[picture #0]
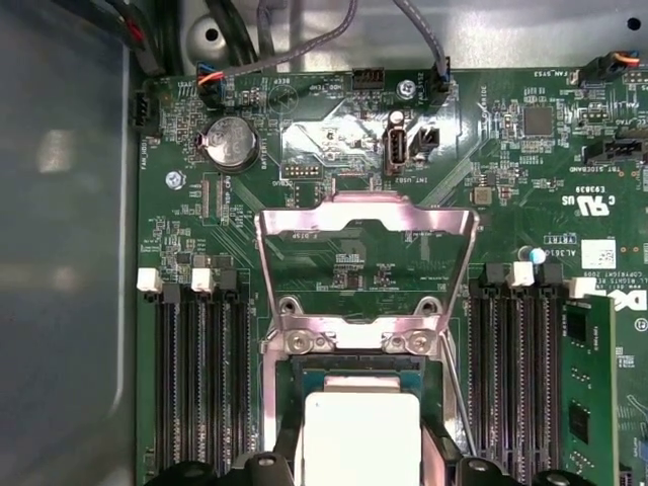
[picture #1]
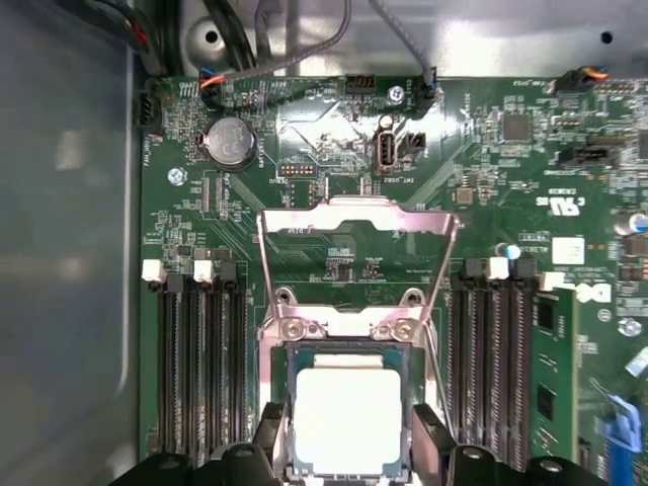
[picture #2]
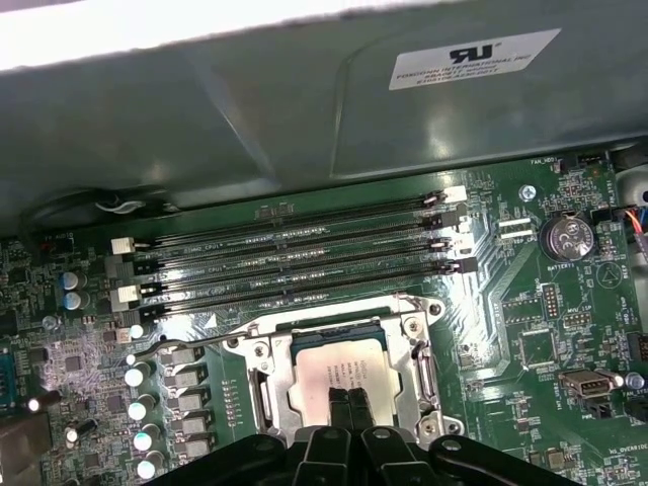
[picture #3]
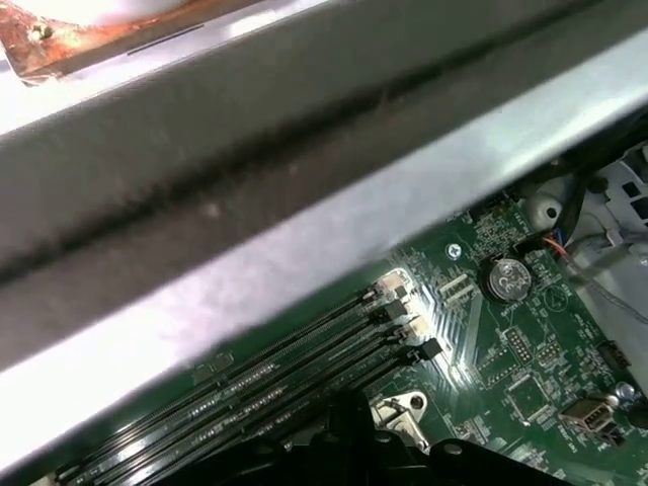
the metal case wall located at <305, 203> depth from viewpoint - 2.8 centimetres
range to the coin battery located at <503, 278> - 18.2 centimetres
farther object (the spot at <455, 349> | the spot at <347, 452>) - The spot at <455, 349>
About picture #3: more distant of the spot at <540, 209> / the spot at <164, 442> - The spot at <540, 209>
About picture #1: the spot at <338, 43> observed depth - 18.6 centimetres
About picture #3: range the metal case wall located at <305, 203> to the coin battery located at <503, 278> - 17.6 centimetres
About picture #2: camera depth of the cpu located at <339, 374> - 17.6 centimetres
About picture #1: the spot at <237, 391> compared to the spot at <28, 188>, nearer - The spot at <28, 188>
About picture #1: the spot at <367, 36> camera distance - 18.6 centimetres
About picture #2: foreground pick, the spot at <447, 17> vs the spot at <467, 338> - The spot at <447, 17>
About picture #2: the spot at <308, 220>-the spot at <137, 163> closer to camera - The spot at <137, 163>
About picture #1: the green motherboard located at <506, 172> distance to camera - 17.1 centimetres
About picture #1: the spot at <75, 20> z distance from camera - 13.3 centimetres
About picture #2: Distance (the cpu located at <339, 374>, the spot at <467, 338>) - 6.2 centimetres
